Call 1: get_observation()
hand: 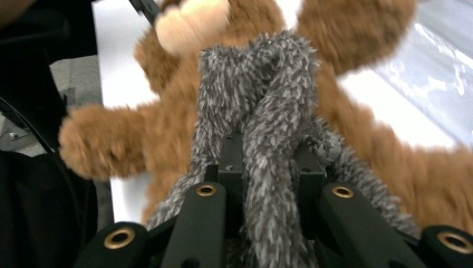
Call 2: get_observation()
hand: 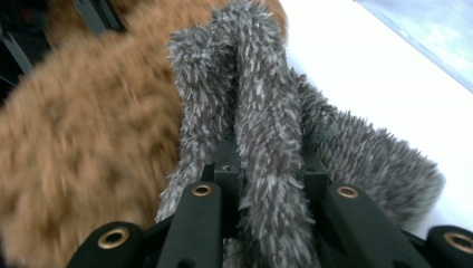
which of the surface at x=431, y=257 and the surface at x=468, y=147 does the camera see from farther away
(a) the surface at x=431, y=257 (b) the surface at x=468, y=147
b
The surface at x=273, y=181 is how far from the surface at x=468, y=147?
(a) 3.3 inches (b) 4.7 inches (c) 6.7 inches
c
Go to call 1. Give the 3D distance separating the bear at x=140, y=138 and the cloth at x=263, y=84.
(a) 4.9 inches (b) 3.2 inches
a
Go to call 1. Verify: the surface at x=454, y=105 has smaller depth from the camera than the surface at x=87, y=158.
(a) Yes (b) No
b
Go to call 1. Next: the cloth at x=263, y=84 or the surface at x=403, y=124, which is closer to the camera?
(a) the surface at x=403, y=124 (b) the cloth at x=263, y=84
b
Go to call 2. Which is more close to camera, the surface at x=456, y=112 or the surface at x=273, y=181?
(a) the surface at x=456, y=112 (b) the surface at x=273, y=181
b
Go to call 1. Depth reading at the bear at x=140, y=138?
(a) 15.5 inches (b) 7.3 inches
b
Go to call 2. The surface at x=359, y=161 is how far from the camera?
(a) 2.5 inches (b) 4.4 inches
b
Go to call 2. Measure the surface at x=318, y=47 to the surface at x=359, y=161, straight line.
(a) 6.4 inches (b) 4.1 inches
a
